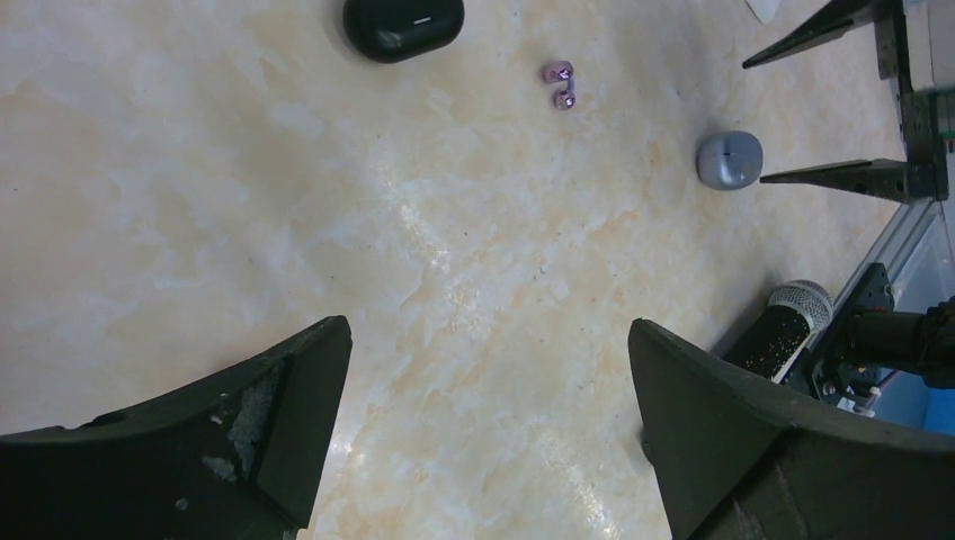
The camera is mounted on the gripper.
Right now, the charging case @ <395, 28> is 6.6 inches from the gripper tips.
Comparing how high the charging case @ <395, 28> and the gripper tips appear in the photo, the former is higher.
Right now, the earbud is 8.4 inches from the gripper tips.
